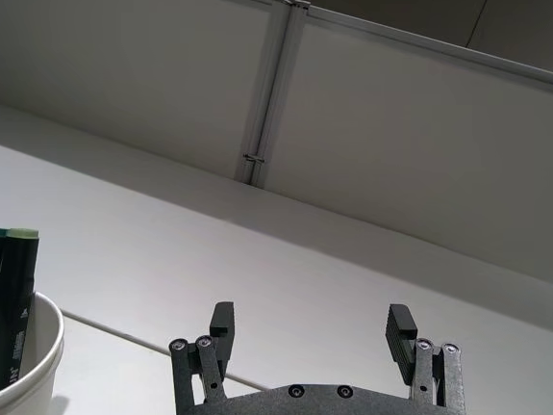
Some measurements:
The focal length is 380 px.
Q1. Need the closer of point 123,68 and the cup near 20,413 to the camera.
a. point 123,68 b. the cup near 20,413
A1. b

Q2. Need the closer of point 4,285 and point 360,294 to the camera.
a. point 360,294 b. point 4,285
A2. b

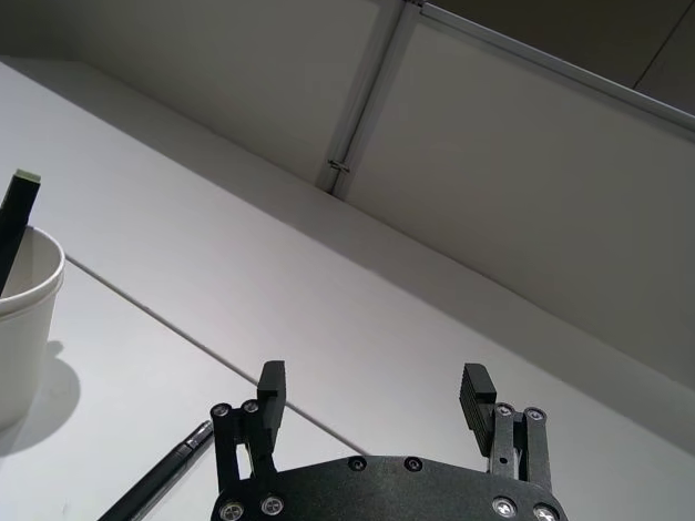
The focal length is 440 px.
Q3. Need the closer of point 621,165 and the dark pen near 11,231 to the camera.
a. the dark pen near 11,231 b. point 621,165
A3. a

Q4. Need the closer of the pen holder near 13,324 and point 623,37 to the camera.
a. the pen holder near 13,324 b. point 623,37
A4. a

